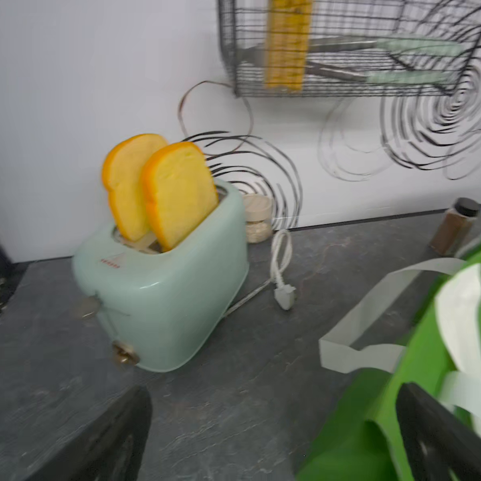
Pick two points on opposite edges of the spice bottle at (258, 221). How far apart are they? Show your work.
Actual size ≈ 8.9 cm
Opposite edges: (256, 194), (261, 241)
Apparent size = √((261 - 256)² + (241 - 194)²) = 47 px
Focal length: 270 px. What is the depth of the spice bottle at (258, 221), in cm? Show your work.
Depth = focal length × actual size / apparent size = 270 × 8.9 / 47 = 51.1 cm
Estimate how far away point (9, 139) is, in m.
0.410
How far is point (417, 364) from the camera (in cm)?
16.7
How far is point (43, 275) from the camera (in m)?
0.469
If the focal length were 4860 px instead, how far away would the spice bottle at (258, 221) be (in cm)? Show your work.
Depth = focal length × actual size / apparent size = 4860 × 8.9 / 47 = 920.3 cm
